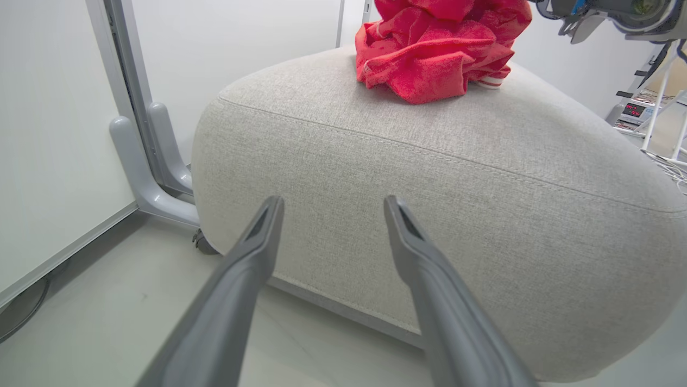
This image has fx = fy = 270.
Compute the depth of pixel (241, 167) in camera coordinates. (Unit: cm) A rough figure will do. Answer: 29
From the camera's viewpoint, is the clothing at (436, 45) closer in than pixel (256, 58)? Answer: Yes.
How far from the camera would you say pixel (515, 178) is? (Unit: cm) A rough figure will do. Answer: 22
depth of pixel (360, 350)
(Unit: cm) A rough figure will do. Answer: 41
what's the real distance the clothing at (436, 45) to pixel (333, 65)
(Unit: cm) A rough figure will do. Answer: 16
Tell me if pixel (385, 129) is beyond 59 cm from the camera. Answer: No.
